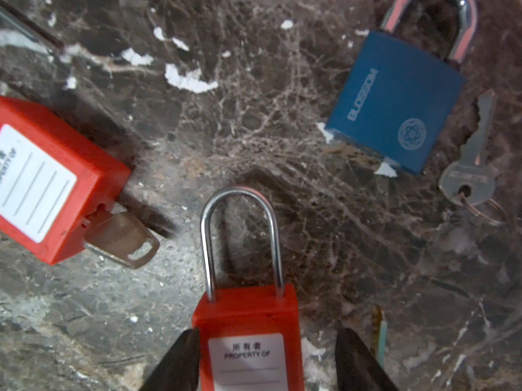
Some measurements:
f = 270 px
To have a horizontal scan of the image reach the closed blue padlock near <397, 105> before the red padlock near <249, 369>, should it begin at the left or right edge? Right
For someone facing the camera, would it be right to tell them the closed blue padlock near <397, 105> is on their right compared to the red padlock near <249, 369>? No
